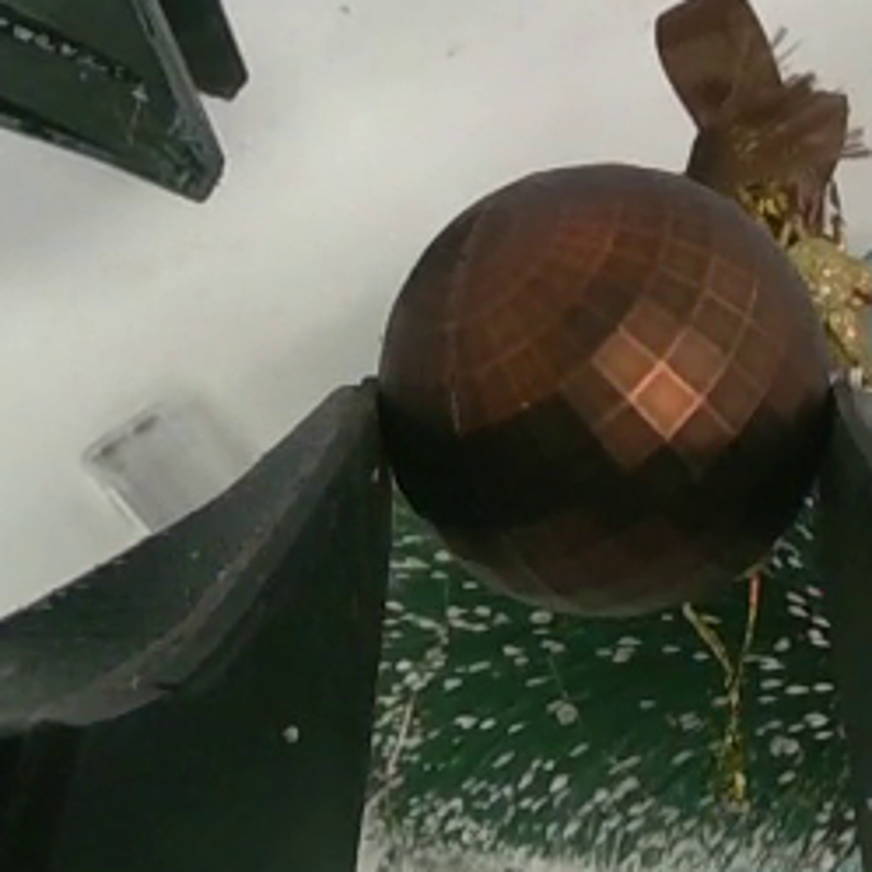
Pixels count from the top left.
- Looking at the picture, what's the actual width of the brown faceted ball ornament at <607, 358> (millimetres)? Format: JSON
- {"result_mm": 46}
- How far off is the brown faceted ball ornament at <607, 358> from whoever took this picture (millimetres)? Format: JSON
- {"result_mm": 128}
